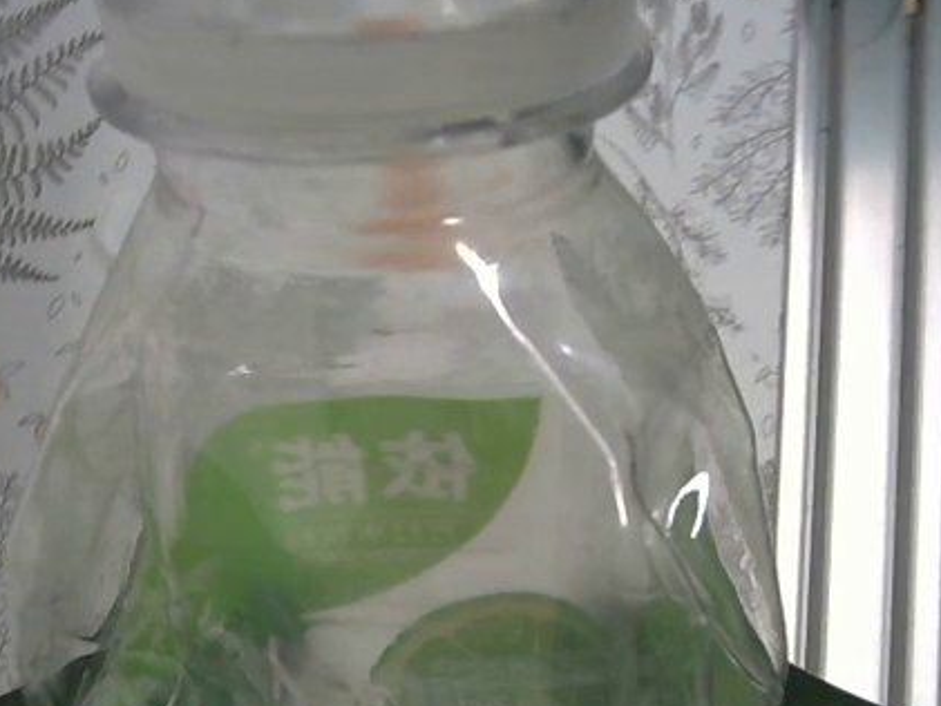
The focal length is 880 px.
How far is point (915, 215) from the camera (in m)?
0.32
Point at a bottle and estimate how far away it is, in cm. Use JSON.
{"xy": [358, 452], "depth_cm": 32.2}
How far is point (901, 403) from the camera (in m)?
0.31
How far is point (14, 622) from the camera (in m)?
0.31
